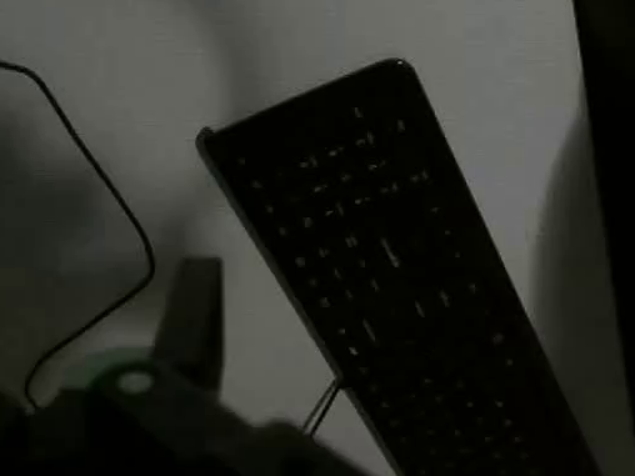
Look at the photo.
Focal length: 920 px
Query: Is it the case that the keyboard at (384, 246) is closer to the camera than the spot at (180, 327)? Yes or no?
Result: No.
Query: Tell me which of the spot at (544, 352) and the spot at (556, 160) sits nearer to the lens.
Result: spot at (556, 160)
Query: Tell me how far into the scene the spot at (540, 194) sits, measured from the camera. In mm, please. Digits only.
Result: 587
